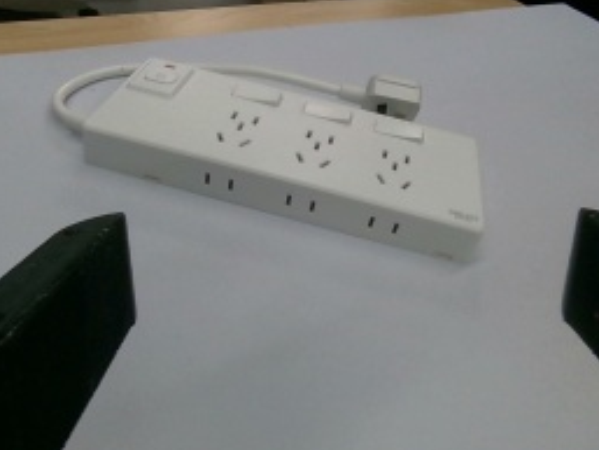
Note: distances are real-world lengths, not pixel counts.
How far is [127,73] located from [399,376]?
264mm

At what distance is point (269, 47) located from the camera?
407mm

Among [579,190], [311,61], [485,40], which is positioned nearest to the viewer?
[579,190]

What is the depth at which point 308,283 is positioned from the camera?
24.2 cm

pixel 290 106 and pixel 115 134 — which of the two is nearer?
pixel 115 134

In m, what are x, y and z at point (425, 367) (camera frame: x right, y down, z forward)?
(0.054, 0.061, 0.220)

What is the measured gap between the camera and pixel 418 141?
0.975ft

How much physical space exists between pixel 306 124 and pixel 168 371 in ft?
0.515

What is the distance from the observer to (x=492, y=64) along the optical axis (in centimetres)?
45.7

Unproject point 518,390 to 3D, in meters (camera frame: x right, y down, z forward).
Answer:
(0.094, 0.071, 0.220)

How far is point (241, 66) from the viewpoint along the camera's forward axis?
356mm

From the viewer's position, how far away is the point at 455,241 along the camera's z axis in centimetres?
25.8

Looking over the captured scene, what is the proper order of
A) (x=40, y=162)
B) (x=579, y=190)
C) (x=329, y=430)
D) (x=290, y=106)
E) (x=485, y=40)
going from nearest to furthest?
(x=329, y=430)
(x=40, y=162)
(x=290, y=106)
(x=579, y=190)
(x=485, y=40)

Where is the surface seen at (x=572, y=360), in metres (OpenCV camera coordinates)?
(0.125, 0.062, 0.235)

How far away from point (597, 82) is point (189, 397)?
0.461 meters

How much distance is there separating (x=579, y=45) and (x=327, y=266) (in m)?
0.442

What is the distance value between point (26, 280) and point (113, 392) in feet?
0.440

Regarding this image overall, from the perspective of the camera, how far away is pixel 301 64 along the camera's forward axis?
39.5 cm

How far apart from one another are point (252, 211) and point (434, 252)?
3.85 inches

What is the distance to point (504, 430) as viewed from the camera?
0.674ft

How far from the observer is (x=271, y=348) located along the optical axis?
21.4 centimetres

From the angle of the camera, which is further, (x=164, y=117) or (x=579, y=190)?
(x=579, y=190)

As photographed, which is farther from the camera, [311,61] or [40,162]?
[311,61]
